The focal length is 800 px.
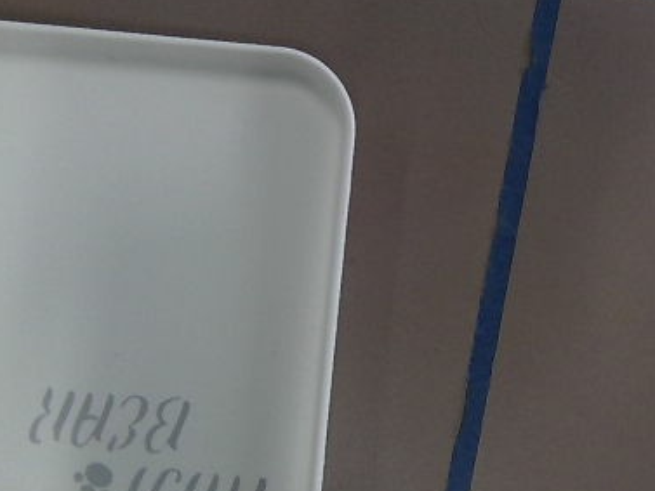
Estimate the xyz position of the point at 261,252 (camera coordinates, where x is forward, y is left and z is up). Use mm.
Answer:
(340, 28, -3)

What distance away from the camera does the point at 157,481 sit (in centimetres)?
34.7

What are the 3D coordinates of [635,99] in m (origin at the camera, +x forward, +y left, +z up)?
(0.330, -0.130, 0.062)

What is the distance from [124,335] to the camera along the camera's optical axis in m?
0.35

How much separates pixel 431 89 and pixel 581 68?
0.06 meters

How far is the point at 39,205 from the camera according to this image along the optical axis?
0.35 m

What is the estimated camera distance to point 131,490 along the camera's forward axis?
348 mm

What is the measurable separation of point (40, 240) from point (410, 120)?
0.16 meters

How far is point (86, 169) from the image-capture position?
1.127 feet

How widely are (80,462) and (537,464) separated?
0.19m

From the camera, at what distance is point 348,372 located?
0.34 meters

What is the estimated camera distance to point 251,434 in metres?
0.34

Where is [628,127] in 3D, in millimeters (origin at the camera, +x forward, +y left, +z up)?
(331, -127, 50)

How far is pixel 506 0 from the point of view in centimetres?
33.1

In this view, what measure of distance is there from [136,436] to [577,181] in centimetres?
21.5

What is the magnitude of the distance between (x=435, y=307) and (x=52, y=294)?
0.527 feet

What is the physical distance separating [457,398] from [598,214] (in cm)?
9.8

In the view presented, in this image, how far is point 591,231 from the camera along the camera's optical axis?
1.094 feet
